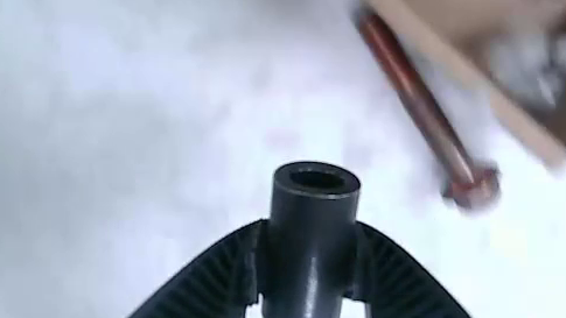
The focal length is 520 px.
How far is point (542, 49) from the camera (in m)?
0.161
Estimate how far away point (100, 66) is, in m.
0.167
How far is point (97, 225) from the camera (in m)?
0.186
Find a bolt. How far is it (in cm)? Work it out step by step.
Location: (474, 189)
Edges: (372, 53), (487, 206)
Apparent size = √((487 − 372)² + (206 − 53)²) = 191 px
Physical size ≈ 6.3 cm
Distance from the camera = focal length × physical size / apparent size = 520 × 6.3 / 191 = 17.2 cm
